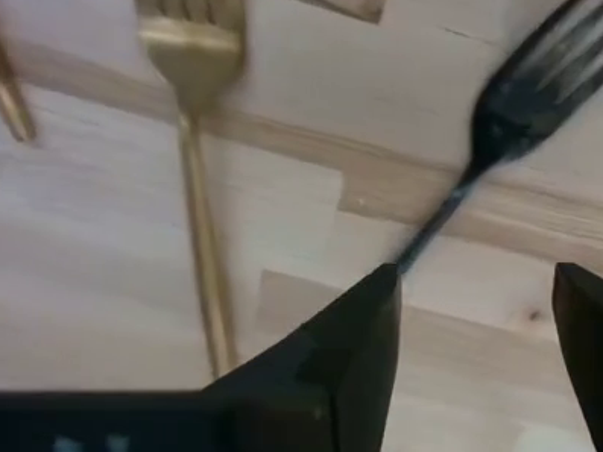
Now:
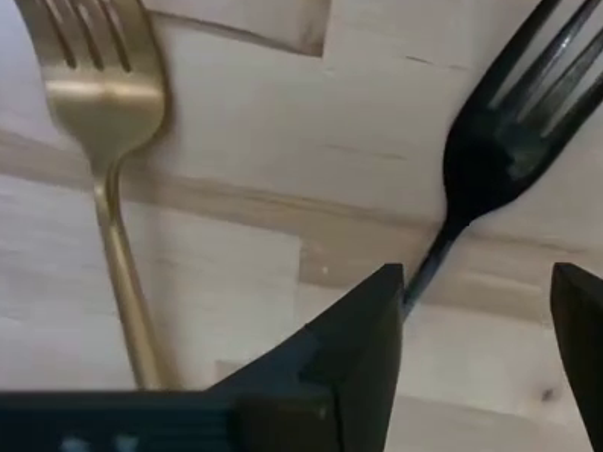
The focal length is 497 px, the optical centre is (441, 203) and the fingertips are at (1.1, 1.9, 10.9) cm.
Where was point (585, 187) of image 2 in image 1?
[584, 149]
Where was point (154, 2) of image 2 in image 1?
out of view
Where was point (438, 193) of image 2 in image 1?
[463, 145]
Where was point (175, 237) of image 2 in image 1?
[239, 165]
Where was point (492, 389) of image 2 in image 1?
[488, 306]
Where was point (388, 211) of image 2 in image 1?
[419, 156]
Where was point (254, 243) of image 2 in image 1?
[305, 174]
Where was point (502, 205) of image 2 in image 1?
[515, 159]
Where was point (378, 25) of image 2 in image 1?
[428, 1]
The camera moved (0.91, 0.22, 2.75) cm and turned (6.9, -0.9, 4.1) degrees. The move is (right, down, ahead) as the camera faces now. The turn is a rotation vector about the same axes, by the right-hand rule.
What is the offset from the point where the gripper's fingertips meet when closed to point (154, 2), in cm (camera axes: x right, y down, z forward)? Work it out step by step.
Same point in image 1: out of view, so can't triangulate
Estimated depth ≈ 11.0 cm
Right of the camera ≈ -6.5 cm
Down from the camera ≈ -4.5 cm
From the fingertips = (right, down, depth) - fingertips = (-6.5, -4.5, 11.0) - (1.1, 1.9, 10.9) = (-7.6, -6.4, 0.1) cm
If I closed now, would that point be between the fingertips? no
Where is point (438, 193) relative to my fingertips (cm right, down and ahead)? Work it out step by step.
Same point in image 1: (463, 145)
Lens distortion: small
Corrected for the turn = (463, 145) rotated by (-6.9, 0.9, -4.1) degrees = (469, 203)
Disparity in x = 469 - 438 = 31 px
Pixels from centre = 469 - 441 = 28 px
Depth = (focal length × move right - pixels from centre × move ahead) / disparity = (497 × 0.91 - 28 × 2.75) / 31 = (452.27 - 77) / 31 = 375.27 / 31 = 12.1 cm
Right of the camera = (x - centre x) × depth / focal length = (438 - 441) × 12.1 / 497 = -0.1 cm
Down from the camera = (y - centre y) × depth / focal length = (193 - 203) × 12.1 / 497 = -0.2 cm
From the fingertips = (right, down, depth) - fingertips = (-0.1, -0.2, 12.1) - (1.1, 1.9, 10.9) = (-1.2, -2.1, 1.2) cm
If I closed now, would that point be between the fingertips? no
